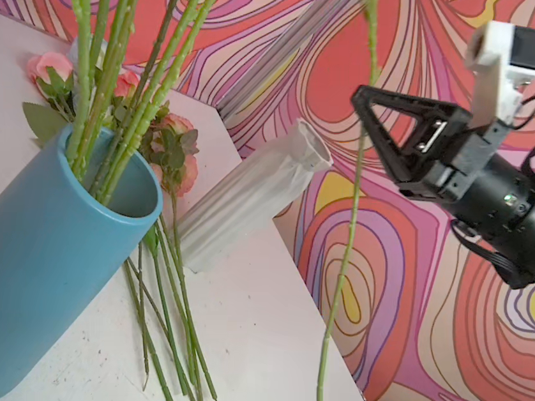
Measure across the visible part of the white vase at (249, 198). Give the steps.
Actual span ≈ 7.9 cm
Opposite edges: (228, 173), (269, 221)
Span in pixels = √((269 - 228)² + (221 - 173)²) = 63 px
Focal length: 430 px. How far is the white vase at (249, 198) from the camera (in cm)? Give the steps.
Depth = focal length · actual span / span in pixels = 430 · 7.9 / 63 = 53.9 cm
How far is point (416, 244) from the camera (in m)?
0.781
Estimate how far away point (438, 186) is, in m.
0.331
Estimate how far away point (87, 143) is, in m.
0.234
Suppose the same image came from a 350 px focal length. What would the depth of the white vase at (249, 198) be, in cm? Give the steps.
Depth = focal length · actual span / span in pixels = 350 · 7.9 / 63 = 43.9 cm
